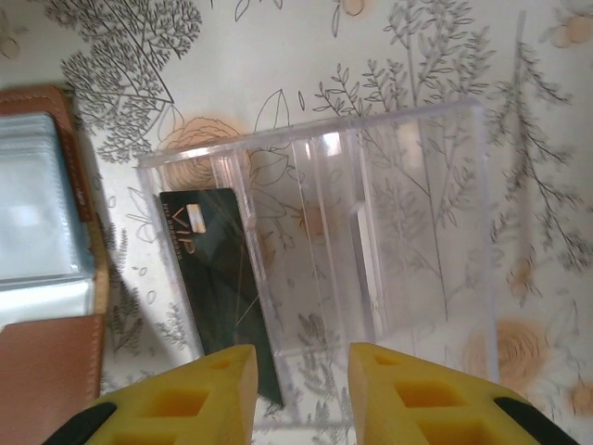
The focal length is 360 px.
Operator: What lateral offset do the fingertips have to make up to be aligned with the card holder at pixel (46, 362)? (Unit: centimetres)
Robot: left: 10.8 cm
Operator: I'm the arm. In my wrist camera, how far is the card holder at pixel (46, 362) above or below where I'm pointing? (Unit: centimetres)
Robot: down: 4.6 cm
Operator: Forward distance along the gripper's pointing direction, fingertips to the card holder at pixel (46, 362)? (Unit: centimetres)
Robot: 4.3 cm
